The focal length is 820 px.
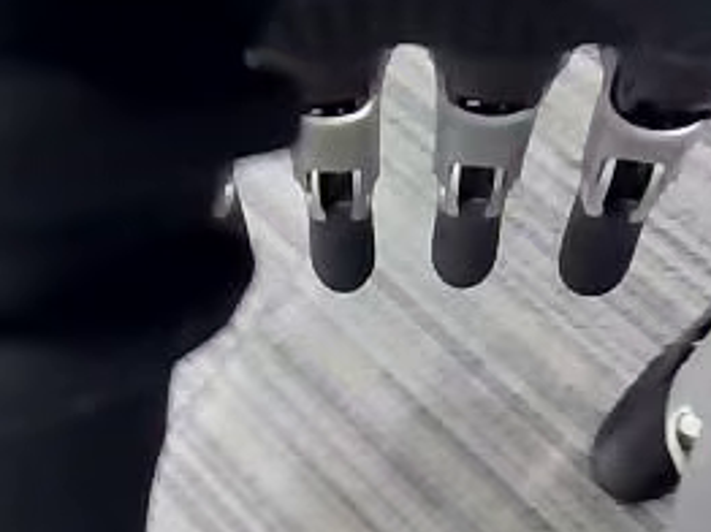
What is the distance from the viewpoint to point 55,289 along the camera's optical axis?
54 mm

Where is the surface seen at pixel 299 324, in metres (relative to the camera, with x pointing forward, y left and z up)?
(0.655, 0.044, -0.047)

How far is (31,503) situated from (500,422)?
22.11 inches

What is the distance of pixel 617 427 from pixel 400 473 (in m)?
0.160

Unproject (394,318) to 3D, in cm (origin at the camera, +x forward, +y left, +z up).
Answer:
(63.4, -3.0, -4.1)

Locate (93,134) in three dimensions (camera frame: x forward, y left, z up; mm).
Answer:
(52, 16, 8)

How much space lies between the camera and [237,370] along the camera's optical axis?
662 mm

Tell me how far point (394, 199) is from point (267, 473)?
0.235 meters

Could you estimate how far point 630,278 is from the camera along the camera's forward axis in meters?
0.597

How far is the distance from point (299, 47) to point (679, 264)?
552mm

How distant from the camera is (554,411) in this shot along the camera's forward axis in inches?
23.14

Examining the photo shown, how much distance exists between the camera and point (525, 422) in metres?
0.592

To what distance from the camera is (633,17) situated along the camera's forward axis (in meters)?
0.084

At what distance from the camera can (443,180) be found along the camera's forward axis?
6.73 inches

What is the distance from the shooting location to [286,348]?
2.148 feet

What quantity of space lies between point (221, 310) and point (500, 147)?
0.333 ft

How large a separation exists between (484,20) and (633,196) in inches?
3.47

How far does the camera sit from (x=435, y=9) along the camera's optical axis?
80 millimetres
